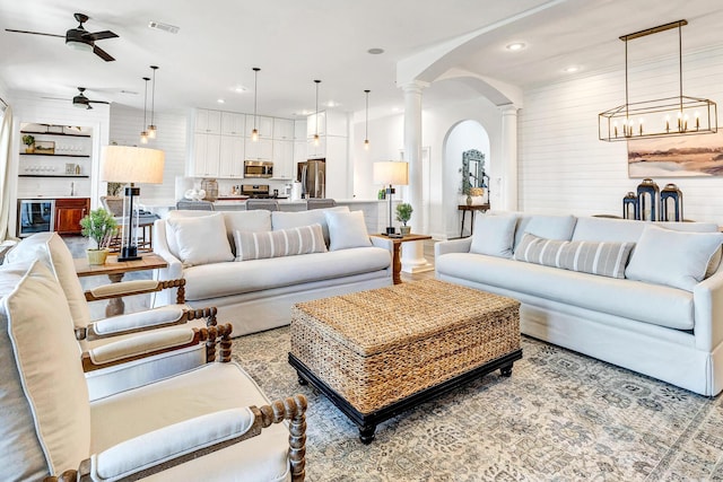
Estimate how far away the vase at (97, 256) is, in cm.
260.7
